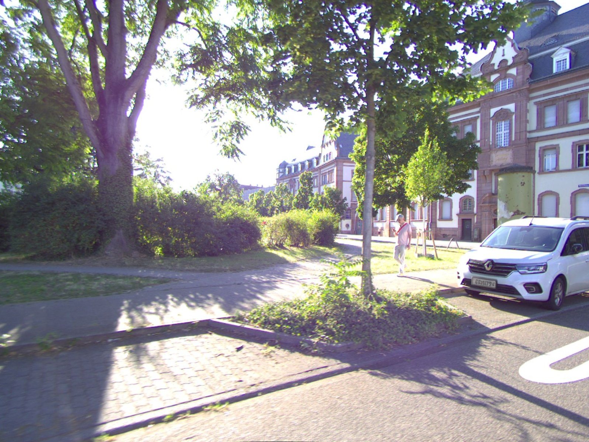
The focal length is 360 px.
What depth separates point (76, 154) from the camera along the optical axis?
500 inches

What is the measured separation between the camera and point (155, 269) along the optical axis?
29.7 feet

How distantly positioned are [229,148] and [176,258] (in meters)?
4.60

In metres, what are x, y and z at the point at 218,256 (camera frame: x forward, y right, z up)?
(11.77, -2.52, -1.11)

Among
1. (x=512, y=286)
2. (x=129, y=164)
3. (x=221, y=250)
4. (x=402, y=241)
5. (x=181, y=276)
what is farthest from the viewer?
(x=221, y=250)

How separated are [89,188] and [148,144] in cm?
5315

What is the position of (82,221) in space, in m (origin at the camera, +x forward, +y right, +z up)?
(10.72, -6.43, -0.01)

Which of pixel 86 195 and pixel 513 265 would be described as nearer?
pixel 513 265

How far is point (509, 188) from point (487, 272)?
11.9 meters

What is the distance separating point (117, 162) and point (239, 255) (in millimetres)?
4853

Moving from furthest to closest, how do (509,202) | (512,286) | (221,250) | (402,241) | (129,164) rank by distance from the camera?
(509,202) > (221,250) > (129,164) > (402,241) > (512,286)

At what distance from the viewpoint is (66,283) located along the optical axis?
267 inches

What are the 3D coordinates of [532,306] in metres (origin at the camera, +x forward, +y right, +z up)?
(7.15, 4.55, -1.58)

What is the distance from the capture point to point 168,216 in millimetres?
11850

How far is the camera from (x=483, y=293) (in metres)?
8.24

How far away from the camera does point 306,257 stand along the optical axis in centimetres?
1348

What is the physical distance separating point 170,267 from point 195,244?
9.51ft

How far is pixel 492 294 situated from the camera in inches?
319

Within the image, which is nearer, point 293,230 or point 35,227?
point 35,227

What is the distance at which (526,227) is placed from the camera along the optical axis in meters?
8.34

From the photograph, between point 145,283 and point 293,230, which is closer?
point 145,283

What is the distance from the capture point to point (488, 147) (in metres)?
39.6

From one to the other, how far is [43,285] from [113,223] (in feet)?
15.3
